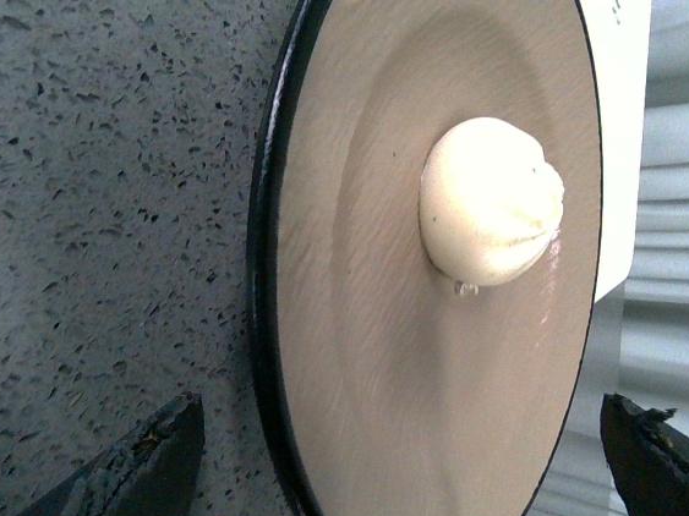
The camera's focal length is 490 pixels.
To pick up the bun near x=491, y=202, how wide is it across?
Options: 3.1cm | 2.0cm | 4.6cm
4.6cm
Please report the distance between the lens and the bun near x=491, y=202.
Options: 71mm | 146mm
146mm
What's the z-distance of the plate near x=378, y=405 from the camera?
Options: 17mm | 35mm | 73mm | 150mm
150mm
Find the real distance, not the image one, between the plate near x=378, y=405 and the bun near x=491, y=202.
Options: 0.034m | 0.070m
0.070m
